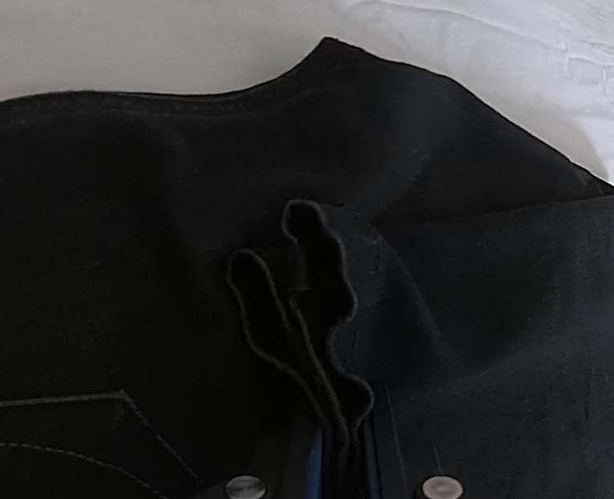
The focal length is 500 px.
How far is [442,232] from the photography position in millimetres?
181

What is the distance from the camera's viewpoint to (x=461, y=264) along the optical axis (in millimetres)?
179

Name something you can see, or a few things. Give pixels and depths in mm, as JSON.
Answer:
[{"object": "stitched pocket", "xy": [18, 417], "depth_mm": 112}]

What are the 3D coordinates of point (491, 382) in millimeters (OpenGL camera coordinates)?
(68, -49, -170)

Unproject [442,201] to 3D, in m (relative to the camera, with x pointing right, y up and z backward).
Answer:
(0.053, 0.019, -0.190)

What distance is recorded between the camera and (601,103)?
11.47 inches

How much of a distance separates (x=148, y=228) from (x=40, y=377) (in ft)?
0.172

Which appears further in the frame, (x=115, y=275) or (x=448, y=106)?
(x=448, y=106)

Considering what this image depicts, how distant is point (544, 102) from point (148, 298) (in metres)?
0.243

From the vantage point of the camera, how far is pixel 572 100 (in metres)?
0.274

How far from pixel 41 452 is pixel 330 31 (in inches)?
7.43

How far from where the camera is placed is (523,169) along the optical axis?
21.3 cm

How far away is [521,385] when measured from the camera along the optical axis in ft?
0.580

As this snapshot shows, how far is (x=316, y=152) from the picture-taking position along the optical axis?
165mm

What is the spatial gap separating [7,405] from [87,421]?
0.023m

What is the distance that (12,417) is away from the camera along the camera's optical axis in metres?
0.111

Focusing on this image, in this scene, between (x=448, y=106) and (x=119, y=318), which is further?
(x=448, y=106)
